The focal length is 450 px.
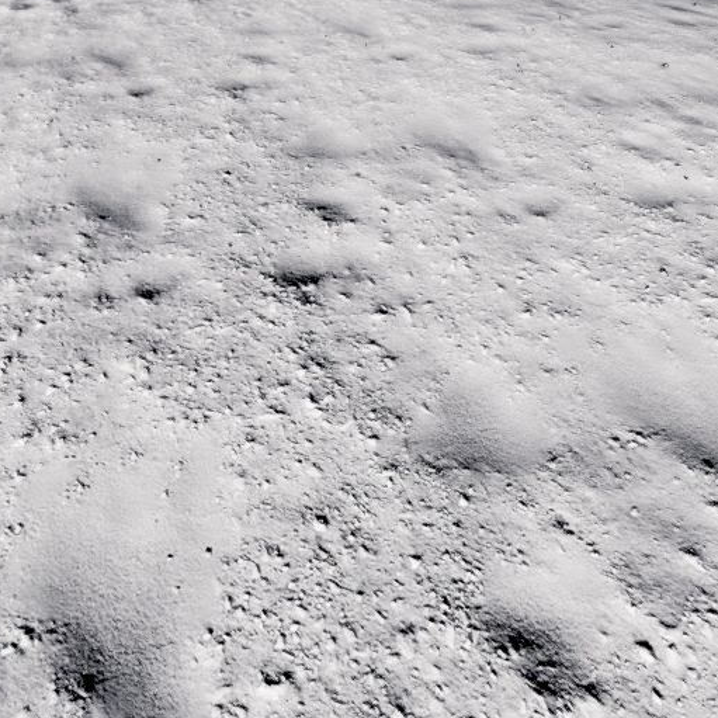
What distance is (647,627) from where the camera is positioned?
266 centimetres

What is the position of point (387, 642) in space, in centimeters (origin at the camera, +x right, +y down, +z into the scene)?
(15, 158, 255)

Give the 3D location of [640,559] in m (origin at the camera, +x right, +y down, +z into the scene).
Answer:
(1.74, 1.24, 2.87)

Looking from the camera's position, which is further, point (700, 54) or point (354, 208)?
point (700, 54)

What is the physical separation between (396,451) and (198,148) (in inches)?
183

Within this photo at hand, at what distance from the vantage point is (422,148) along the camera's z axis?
565 centimetres

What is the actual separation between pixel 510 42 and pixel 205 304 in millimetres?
7219

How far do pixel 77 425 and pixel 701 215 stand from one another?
643 cm

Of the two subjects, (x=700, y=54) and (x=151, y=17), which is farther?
(x=151, y=17)

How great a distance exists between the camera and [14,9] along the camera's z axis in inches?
336

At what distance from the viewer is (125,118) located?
19.5 feet

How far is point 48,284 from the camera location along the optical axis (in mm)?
4083

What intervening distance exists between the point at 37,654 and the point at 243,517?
1.26 m

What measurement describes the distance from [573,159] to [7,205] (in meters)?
6.63

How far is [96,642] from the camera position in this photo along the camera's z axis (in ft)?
8.12

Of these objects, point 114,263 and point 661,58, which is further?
point 661,58

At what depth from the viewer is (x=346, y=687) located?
242 centimetres

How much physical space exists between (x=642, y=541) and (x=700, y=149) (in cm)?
538

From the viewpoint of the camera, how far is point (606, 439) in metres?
3.36

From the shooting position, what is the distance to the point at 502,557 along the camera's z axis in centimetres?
284

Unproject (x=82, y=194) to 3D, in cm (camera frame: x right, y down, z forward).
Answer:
(-311, -185, 492)

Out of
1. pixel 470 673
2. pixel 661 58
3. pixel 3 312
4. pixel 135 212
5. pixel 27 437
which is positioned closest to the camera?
pixel 470 673

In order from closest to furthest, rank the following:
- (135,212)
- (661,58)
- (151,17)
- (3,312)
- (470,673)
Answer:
(470,673), (3,312), (135,212), (661,58), (151,17)
